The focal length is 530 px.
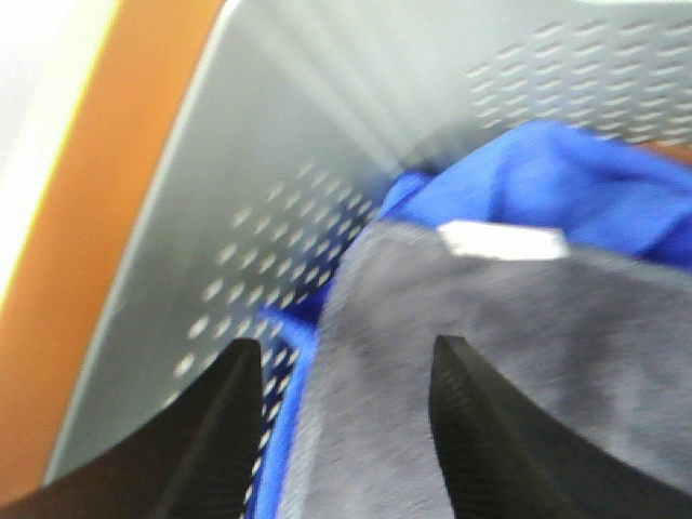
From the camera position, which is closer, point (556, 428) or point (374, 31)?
point (556, 428)

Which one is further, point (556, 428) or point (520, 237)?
point (520, 237)

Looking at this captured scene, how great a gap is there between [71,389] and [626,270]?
14.4 cm

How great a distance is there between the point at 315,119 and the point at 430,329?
0.07 m

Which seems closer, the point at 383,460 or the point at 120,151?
the point at 120,151

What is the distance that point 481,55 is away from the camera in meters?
0.16

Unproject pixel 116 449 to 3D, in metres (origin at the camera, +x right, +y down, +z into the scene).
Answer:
(-0.032, 0.030, 0.075)

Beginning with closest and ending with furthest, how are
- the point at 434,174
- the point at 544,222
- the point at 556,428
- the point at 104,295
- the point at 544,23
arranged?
the point at 556,428 → the point at 104,295 → the point at 544,23 → the point at 544,222 → the point at 434,174

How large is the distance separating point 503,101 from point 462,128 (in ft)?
0.08

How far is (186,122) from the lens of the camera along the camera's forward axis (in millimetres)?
112

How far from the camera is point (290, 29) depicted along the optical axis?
5.11 inches

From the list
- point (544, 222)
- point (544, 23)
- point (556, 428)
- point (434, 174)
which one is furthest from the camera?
point (434, 174)

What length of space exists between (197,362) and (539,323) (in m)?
0.10

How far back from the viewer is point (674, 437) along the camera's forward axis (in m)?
0.15

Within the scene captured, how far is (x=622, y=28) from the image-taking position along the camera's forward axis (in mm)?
135

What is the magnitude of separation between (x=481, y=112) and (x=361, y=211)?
5.6cm

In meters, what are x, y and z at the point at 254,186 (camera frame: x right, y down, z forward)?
(-0.023, -0.013, 0.139)

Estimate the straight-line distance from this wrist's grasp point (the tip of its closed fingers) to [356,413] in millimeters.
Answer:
47

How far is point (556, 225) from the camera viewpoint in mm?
169

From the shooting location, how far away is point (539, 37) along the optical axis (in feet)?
0.48

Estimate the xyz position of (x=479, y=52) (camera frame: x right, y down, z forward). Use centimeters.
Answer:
(3.9, -5.3, 15.6)

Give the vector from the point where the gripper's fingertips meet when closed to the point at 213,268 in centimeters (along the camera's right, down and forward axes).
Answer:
(-3.3, -2.3, 1.3)

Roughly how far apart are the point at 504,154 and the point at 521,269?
1.72 inches

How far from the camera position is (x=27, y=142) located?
9.0 centimetres

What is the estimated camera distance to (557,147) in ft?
0.61

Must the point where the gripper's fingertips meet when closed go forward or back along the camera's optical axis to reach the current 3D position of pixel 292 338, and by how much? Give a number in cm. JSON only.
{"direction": "forward", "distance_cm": 4.5}

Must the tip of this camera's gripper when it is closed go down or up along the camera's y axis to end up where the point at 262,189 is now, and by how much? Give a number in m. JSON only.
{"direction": "up", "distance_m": 0.044}
